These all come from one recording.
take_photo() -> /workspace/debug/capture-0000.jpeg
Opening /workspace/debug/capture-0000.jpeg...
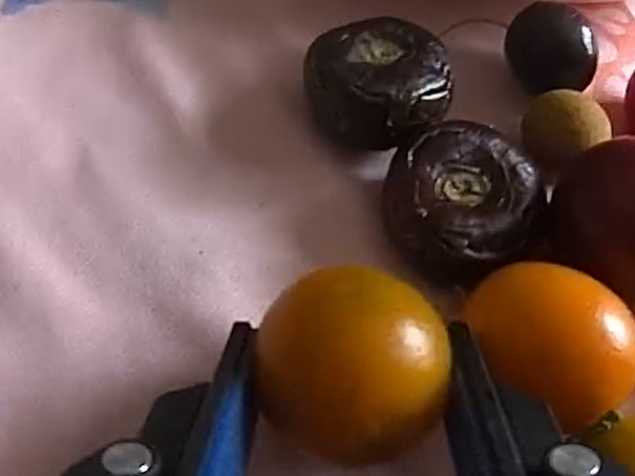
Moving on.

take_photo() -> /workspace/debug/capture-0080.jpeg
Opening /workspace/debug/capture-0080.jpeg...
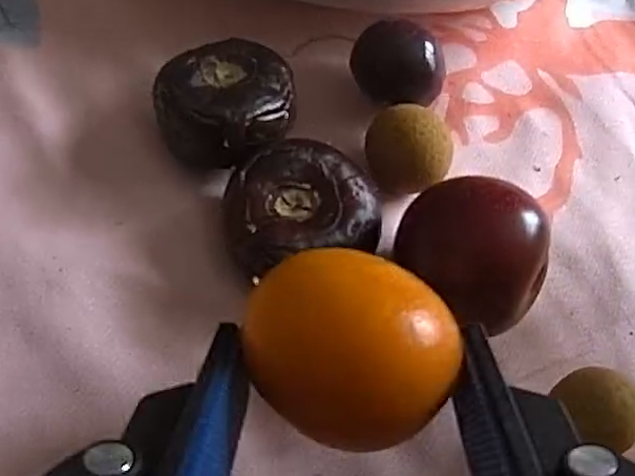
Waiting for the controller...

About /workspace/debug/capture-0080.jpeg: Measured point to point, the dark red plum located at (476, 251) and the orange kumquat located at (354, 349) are 0.050 meters apart.
